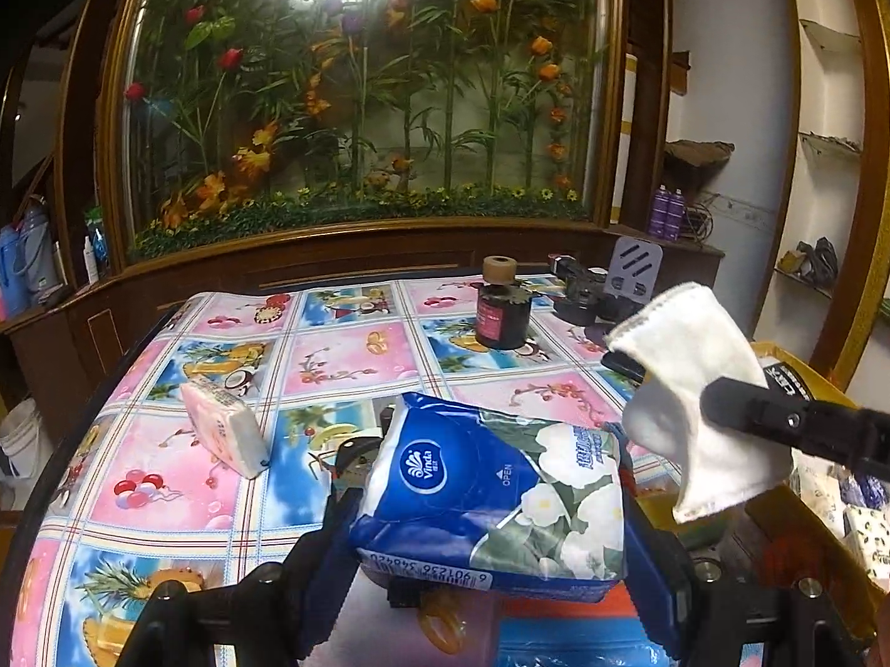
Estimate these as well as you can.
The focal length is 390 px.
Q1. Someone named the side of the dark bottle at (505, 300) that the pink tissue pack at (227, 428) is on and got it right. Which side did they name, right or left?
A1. left

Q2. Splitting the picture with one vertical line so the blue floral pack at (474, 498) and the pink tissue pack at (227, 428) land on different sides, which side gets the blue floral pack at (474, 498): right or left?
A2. right

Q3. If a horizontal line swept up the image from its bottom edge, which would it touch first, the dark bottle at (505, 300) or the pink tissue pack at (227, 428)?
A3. the pink tissue pack

